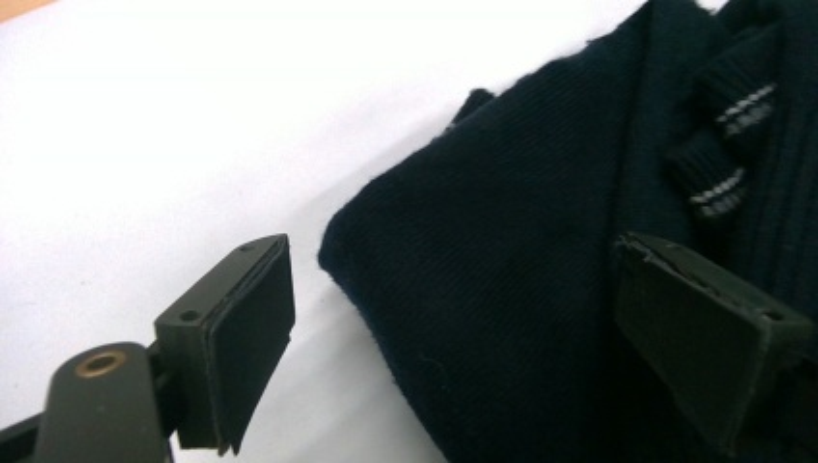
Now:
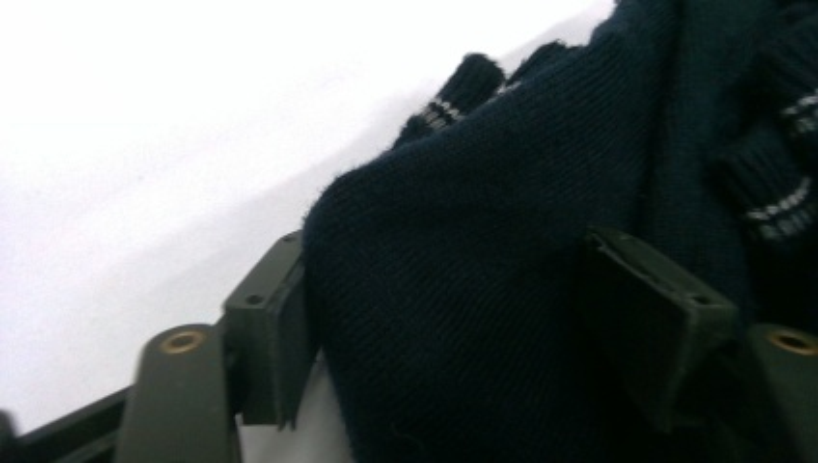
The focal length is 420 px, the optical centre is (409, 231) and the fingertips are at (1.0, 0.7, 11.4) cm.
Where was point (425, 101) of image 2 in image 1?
[444, 126]
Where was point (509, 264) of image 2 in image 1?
[512, 240]
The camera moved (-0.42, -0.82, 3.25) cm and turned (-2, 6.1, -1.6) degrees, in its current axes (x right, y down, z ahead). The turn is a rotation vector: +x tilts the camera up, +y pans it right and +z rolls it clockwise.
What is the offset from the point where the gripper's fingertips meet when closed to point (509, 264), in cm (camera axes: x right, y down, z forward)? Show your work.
Match in image 1: (512, 240)
Lens distortion: small
Without the rotation = (512, 240) rotated by (2, -6.1, 1.6) degrees = (466, 227)
Shift in x = 466 − 509 = -43 px
Pixels from centre = 466 − 409 = 57 px
Depth = (focal length × move right − pixels from centre × move ahead) ÷ shift = (420 × (-0.42) − 57 × 3.25) ÷ (-43) = (-176.4 − 185.25) ÷ (-43) = -361.65 ÷ (-43) = 8.4 cm
Right of the camera = (x − centre x) × depth ÷ focal length = (509 − 409) × 8.4 ÷ 420 = 2.0 cm
Down from the camera = (y − centre y) × depth ÷ focal length = (264 − 231) × 8.4 ÷ 420 = 0.7 cm
From the fingertips = (right, down, depth) − fingertips = (2.0, 0.7, 8.4) − (1.0, 0.7, 11.4) = (1.0, 0.0, -3.0) cm
Between the fingers? maybe
